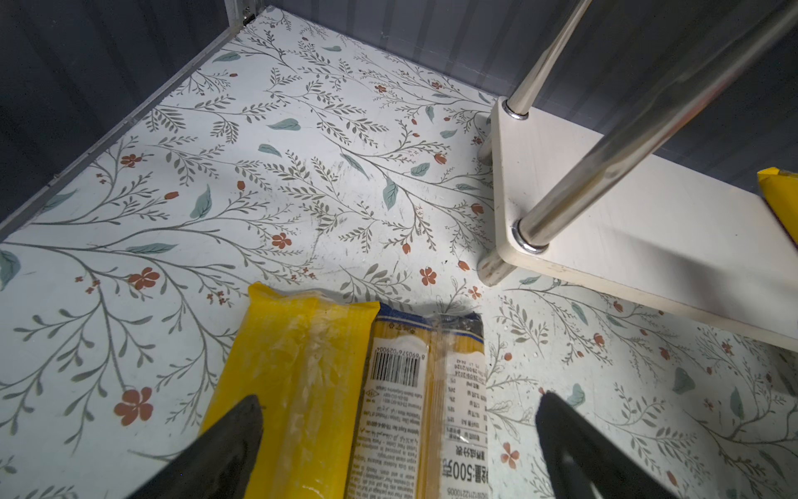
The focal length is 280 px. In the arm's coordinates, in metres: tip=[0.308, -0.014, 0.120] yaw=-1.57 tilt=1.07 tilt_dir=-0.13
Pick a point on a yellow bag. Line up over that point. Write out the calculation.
Yellow bag: pixel (302, 367)
Where the gripper would land: (360, 429)
Offset right in the image ≈ -0.038 m
Offset up in the image ≈ 0.028 m
Image right, in the arm's axes = (cos(yaw), sin(yaw)) = (cos(-1.57), sin(-1.57)) = (0.001, -1.000)
Image up, in the arm's axes = (-sin(yaw), cos(yaw)) = (1.000, 0.001)
Move = offset right * image right + offset up * image up = -0.038 * (0.001, -1.000) + 0.028 * (1.000, 0.001) = (0.028, 0.038) m
Goal = tip + move = (0.308, -0.014) + (0.028, 0.038) = (0.336, 0.024) m
Length of the move = sqrt(0.028^2 + 0.038^2) = 0.047 m
Lined up to begin with (within 0.02 m)? 0.047 >= 0.02, so no
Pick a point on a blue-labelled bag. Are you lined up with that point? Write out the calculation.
Blue-labelled bag: pixel (421, 388)
Where the gripper would land: (360, 429)
Offset right in the image ≈ 0.036 m
Offset up in the image ≈ 0.021 m
Image right, in the arm's axes = (cos(yaw), sin(yaw)) = (cos(-1.57), sin(-1.57)) = (0.001, -1.000)
Image up, in the arm's axes = (-sin(yaw), cos(yaw)) = (1.000, 0.001)
Move = offset right * image right + offset up * image up = 0.036 * (0.001, -1.000) + 0.021 * (1.000, 0.001) = (0.021, -0.036) m
Goal = tip + move = (0.308, -0.014) + (0.021, -0.036) = (0.329, -0.050) m
Length of the move = sqrt(0.021^2 + (-0.036)^2) = 0.042 m
Lined up (within 0.02 m)? 0.042 >= 0.02, so no
